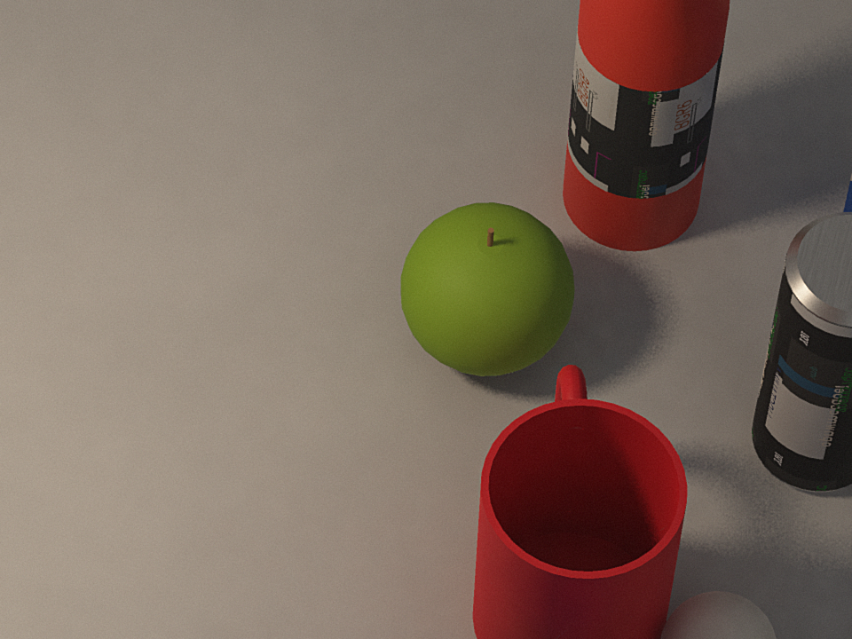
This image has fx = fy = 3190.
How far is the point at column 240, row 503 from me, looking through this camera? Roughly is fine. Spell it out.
One hundred thirty-one centimetres
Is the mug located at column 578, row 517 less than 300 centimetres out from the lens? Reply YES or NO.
YES
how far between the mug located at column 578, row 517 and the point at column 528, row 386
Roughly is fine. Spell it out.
Eight centimetres
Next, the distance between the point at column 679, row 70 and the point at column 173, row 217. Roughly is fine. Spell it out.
Twenty-four centimetres
